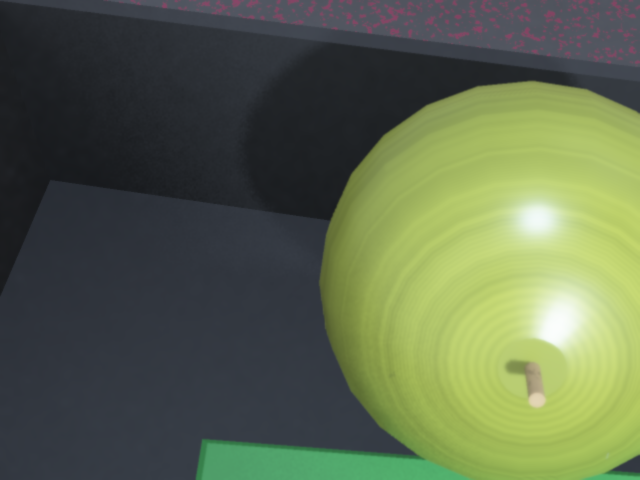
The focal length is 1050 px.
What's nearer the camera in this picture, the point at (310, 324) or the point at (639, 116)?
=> the point at (639, 116)
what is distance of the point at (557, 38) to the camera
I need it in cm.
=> about 149.5cm
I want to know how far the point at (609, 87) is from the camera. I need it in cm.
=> about 25.1cm
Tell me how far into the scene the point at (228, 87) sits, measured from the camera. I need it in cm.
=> about 27.6cm
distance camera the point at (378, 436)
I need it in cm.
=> about 27.3cm
